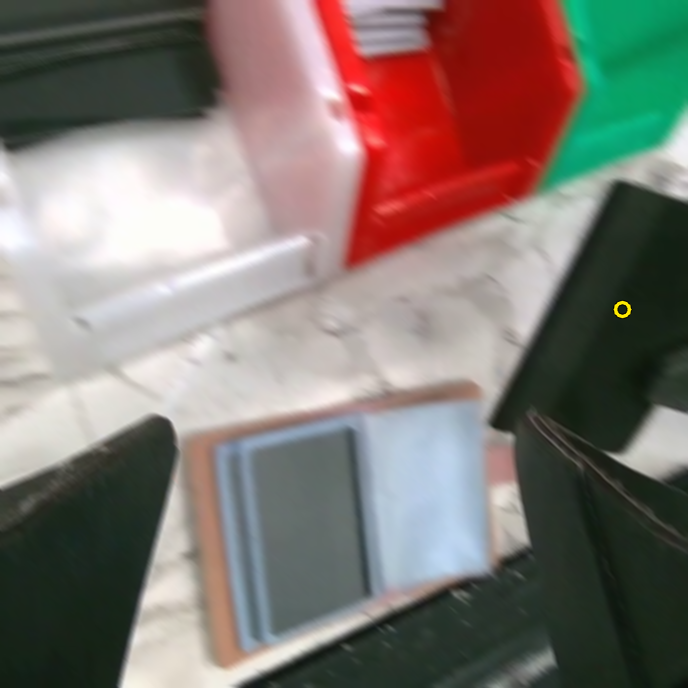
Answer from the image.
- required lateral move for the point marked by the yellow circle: Right
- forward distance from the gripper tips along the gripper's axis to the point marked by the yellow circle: 43 mm
